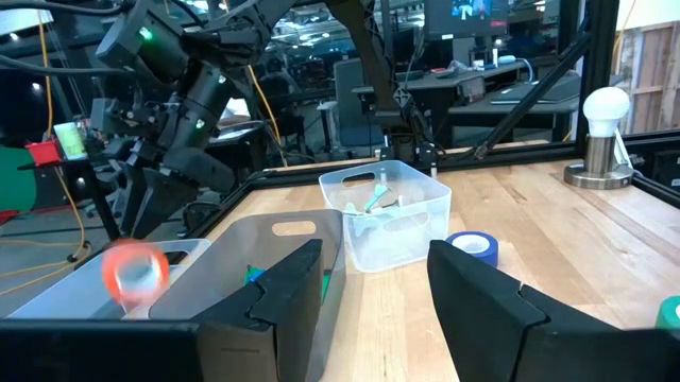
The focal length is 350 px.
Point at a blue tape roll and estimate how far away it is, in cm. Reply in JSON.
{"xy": [475, 243], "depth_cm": 40.5}
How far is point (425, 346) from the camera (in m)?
0.312
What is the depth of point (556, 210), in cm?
51.3
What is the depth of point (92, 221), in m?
3.384
